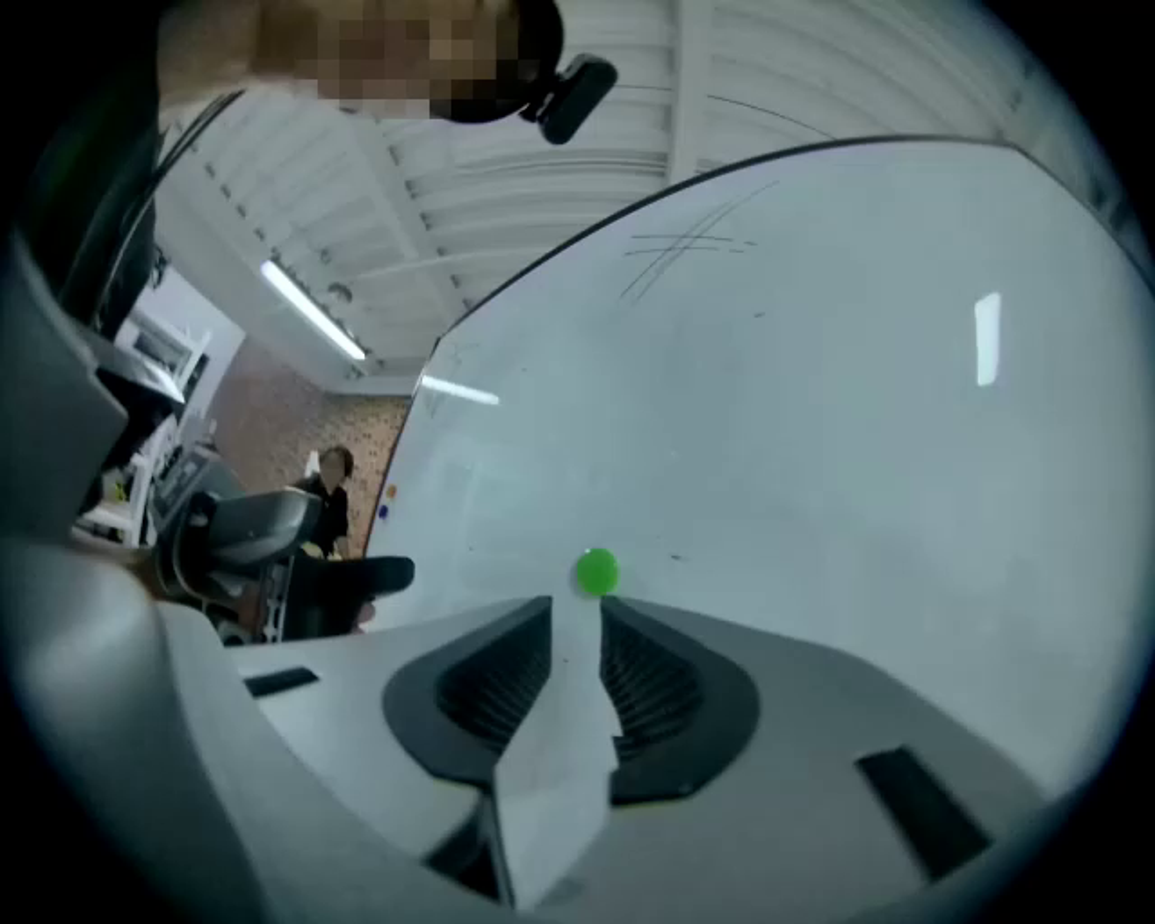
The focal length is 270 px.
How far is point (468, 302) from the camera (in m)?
1.964
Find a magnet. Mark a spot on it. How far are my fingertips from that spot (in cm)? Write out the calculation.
Where the fingertips would meet: at (561, 587), depth ≈ 10.7 cm
Magnet: at (596, 574), depth ≈ 17.5 cm
Forward = object depth − fingertip depth = 17.5 − 10.7 = 6.8 cm
Right of the fingertips ≈ 1.9 cm
Down from the fingertips ≈ 2.5 cm
Total distance = √(forward² + right² + down²) = √(6.8² + 1.9² + 2.5²) = 7.5 cm
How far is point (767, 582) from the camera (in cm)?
11.8
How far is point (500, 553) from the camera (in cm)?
23.6
